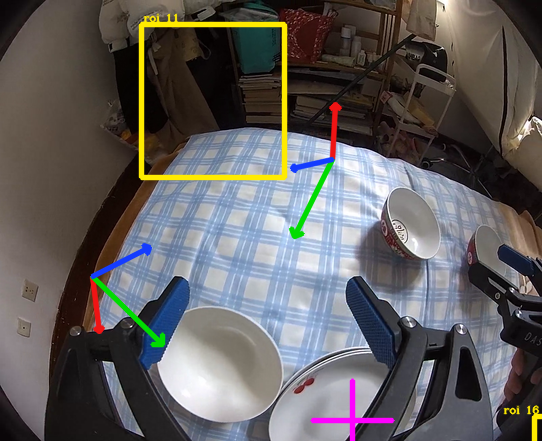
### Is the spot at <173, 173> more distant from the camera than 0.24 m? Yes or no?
yes

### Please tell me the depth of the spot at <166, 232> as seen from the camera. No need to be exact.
Looks like 0.33 m.

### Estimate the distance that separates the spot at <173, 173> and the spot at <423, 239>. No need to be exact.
roughly 0.49 m

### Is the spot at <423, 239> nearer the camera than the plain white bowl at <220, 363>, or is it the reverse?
Closer: the plain white bowl at <220, 363>

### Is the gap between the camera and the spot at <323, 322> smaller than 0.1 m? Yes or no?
no

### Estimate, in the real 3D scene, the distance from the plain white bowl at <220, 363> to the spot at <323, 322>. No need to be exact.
Estimated: 0.14 m.

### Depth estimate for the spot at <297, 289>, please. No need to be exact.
Depth: 0.26 m.

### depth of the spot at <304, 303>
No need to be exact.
That's 0.25 m.

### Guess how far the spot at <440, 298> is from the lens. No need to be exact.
It's 0.22 m away.

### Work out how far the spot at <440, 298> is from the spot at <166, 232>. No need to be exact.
Approximately 0.46 m.

